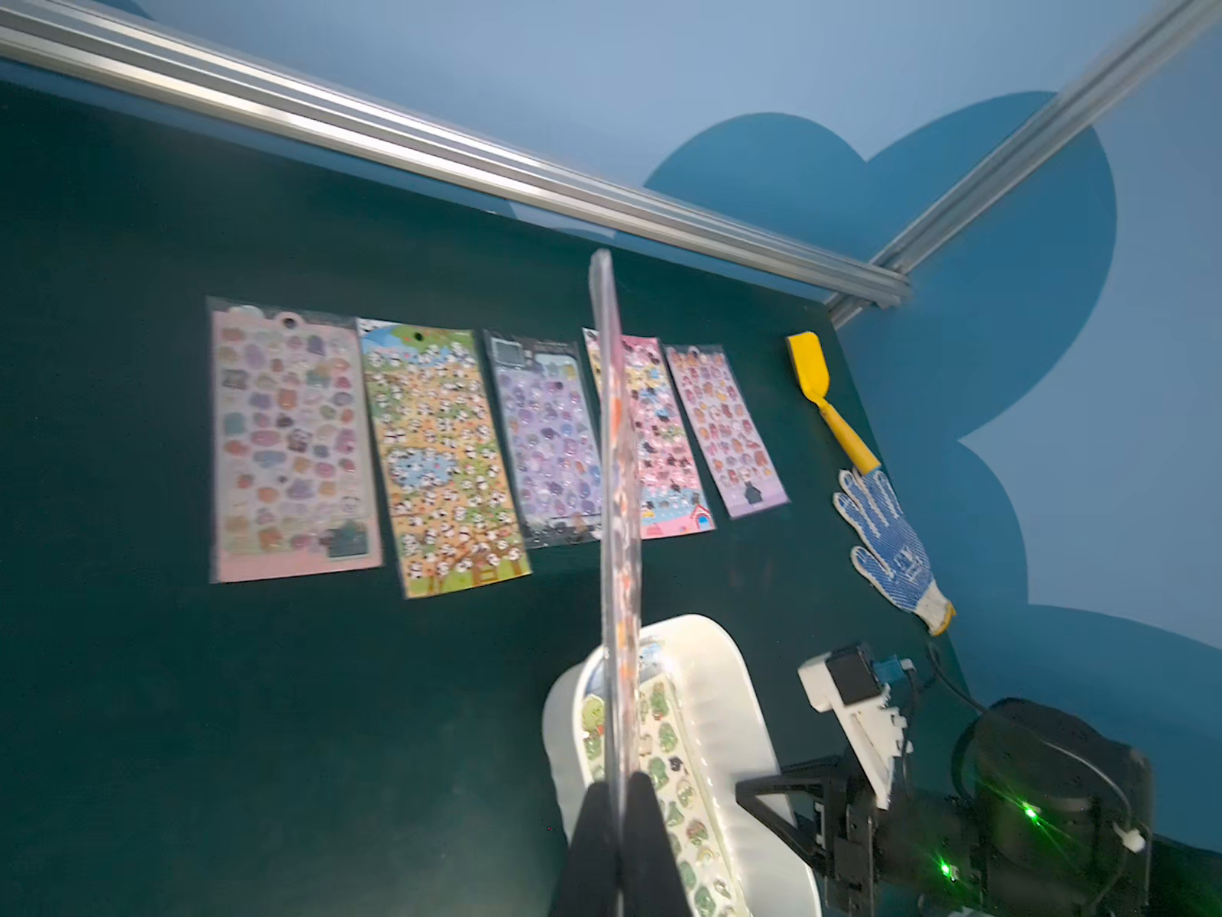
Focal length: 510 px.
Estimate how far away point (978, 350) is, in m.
0.671
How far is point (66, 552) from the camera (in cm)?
28.6
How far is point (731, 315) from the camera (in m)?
0.660
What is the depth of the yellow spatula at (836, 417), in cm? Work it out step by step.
Real span ≈ 19.2 cm
Opposite edges: (795, 335), (864, 473)
Span in the image = √((864 - 795)² + (473 - 335)²) = 154 px
Depth = focal length × real span / span in the image = 510 × 19.2 / 154 = 63.6 cm
